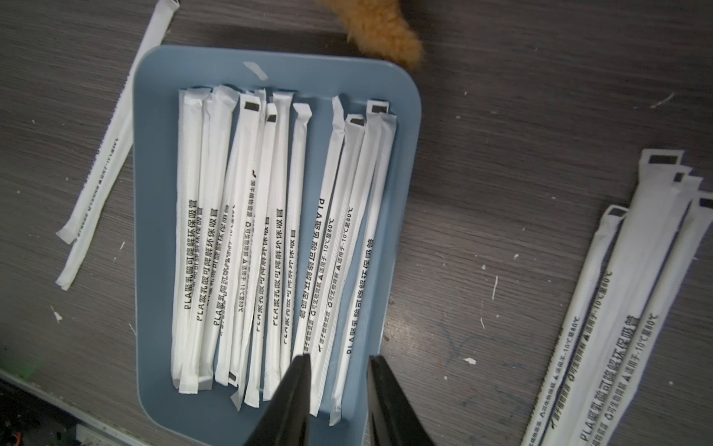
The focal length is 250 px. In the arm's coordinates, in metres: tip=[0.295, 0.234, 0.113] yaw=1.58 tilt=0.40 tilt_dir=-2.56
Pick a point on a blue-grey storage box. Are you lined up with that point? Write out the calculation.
Blue-grey storage box: at (201, 417)
Spot straight below the gripper: (375, 281)
Gap right in the image ≈ -0.141 m
Gap up in the image ≈ -0.117 m
Image right, in the arm's axes = (cos(yaw), sin(yaw)) = (cos(1.58), sin(1.58)) = (-0.009, 1.000)
Image up, in the arm's axes = (-sin(yaw), cos(yaw)) = (-1.000, -0.009)
Move = gap right * image right + gap up * image up = -0.141 * (-0.009, 1.000) + (-0.117) * (-1.000, -0.009) = (0.118, -0.140) m
New position = tip + move = (0.295, 0.234) + (0.118, -0.140) = (0.413, 0.094) m
Length of the move = sqrt(0.118^2 + (-0.140)^2) = 0.183 m
Lined up (within 0.02 m)? 0.183 >= 0.02, so no
